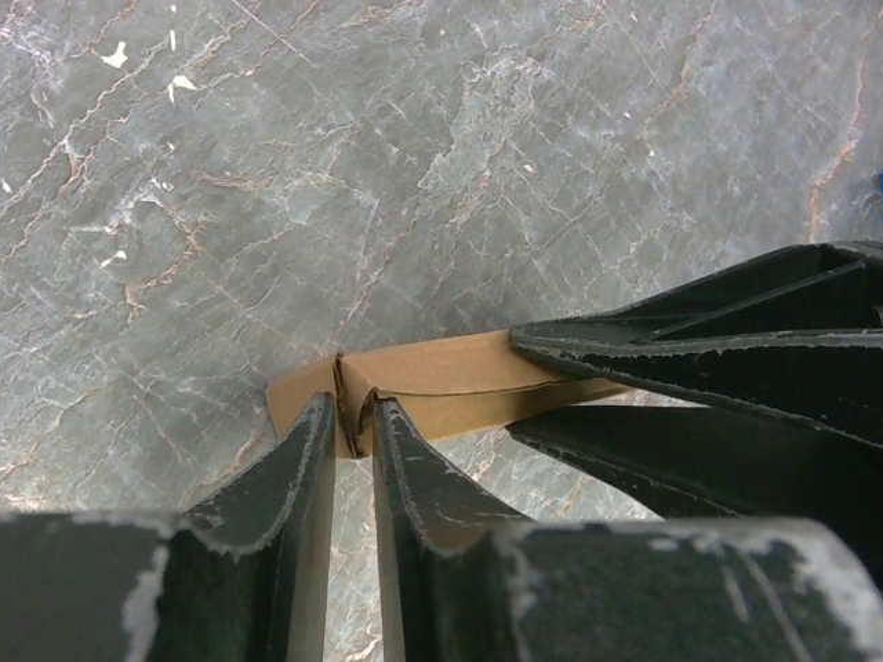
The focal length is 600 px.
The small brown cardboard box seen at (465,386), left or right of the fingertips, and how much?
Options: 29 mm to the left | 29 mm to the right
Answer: 29 mm to the right
